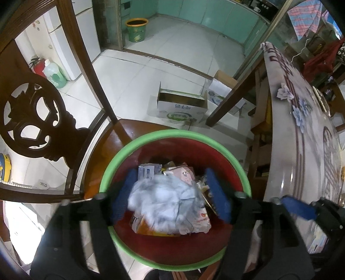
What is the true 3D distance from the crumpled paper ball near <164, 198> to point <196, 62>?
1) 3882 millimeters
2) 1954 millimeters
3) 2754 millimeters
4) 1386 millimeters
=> 4
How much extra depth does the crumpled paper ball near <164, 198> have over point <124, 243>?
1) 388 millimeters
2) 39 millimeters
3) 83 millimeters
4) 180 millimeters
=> 3
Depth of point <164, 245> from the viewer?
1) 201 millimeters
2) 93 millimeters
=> 1
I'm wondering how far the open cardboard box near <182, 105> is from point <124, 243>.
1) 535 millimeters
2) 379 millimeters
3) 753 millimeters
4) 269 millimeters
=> 3
